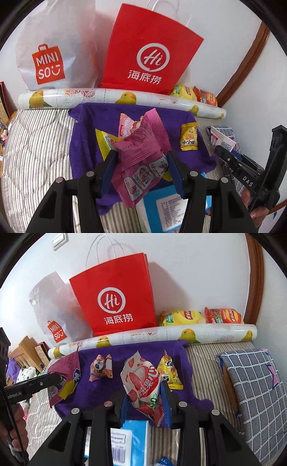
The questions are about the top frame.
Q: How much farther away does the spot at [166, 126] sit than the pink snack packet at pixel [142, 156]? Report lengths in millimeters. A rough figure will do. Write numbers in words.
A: two hundred ten millimetres
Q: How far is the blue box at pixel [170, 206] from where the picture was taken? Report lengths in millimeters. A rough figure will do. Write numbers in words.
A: one hundred thirty-nine millimetres
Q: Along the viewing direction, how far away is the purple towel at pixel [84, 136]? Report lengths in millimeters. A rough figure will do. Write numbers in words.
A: one hundred eighty-nine millimetres
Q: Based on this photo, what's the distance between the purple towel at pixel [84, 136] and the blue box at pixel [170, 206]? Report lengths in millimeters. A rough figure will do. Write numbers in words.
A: one hundred ninety-seven millimetres
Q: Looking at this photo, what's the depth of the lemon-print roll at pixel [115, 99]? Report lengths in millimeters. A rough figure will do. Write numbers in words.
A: two hundred fifty-five millimetres
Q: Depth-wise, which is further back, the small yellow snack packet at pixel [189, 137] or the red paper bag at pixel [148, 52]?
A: the small yellow snack packet
